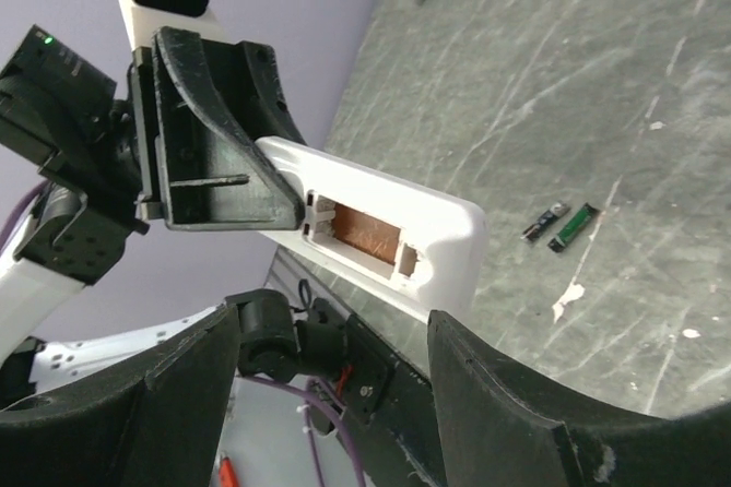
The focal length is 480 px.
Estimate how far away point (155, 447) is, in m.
0.087
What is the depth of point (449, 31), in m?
0.547
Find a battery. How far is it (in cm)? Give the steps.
Location: (587, 213)
Edge pixels: (552, 249), (592, 207)
Apparent span = sqrt((592 - 552)^2 + (249 - 207)^2) = 58 px
True span ≈ 4.1 cm
Depth = focal length * true span / apparent span = 480 * 4.1 / 58 = 33.9 cm
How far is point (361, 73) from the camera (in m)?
0.717
